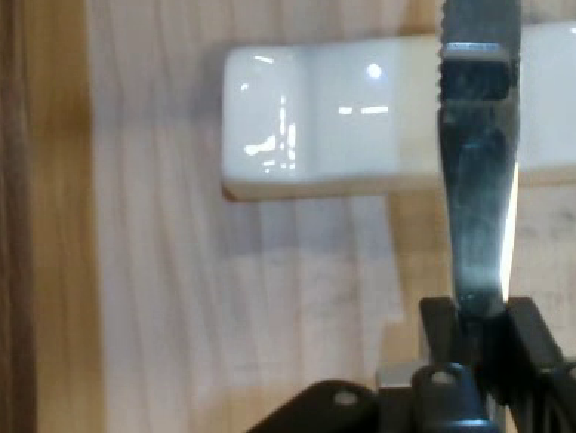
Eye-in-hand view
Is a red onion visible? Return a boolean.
false
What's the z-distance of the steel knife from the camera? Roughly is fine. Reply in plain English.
It's roughly 0.17 meters from the lens.
